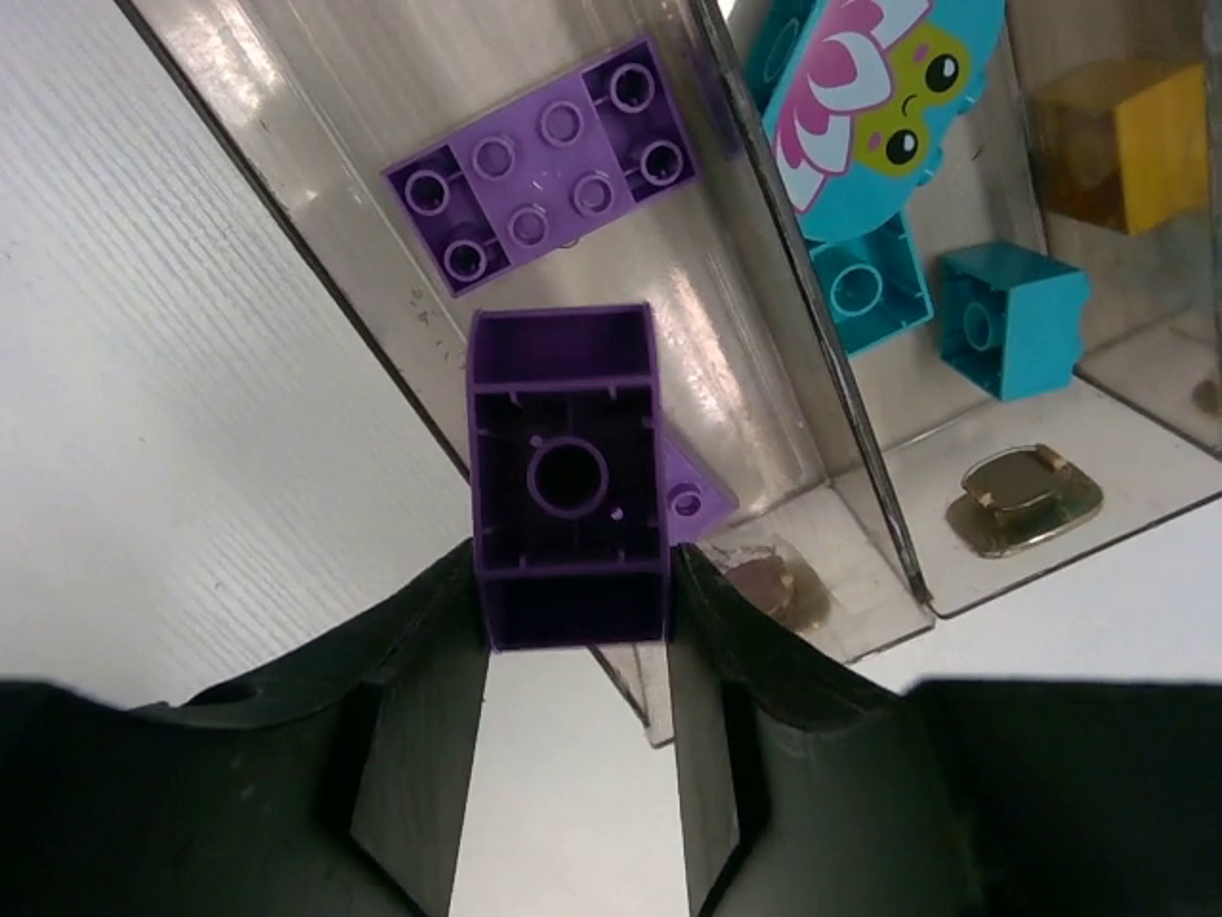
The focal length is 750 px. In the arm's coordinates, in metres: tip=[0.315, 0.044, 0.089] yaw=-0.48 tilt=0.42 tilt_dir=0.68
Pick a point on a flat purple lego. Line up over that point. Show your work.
Flat purple lego: pixel (558, 182)
Going straight down, the gripper lands at: (575, 555)
Gap right in the picture ≈ 0.004 m
Gap up in the picture ≈ 0.064 m
Picture right, in the arm's axes = (cos(yaw), sin(yaw)) = (cos(-0.48), sin(-0.48)) = (0.887, -0.462)
Picture up, in the arm's axes = (-sin(yaw), cos(yaw)) = (0.462, 0.887)
Move = gap right · picture right + gap up · picture up = 0.004 · (0.887, -0.462) + 0.064 · (0.462, 0.887) = (0.033, 0.055) m
New position = tip + move = (0.315, 0.044) + (0.033, 0.055) = (0.348, 0.099) m
Length of the move = √(0.033² + 0.055²) = 0.064 m
Lined up before the move (within 0.02 m)? 0.064 ≥ 0.02, so no
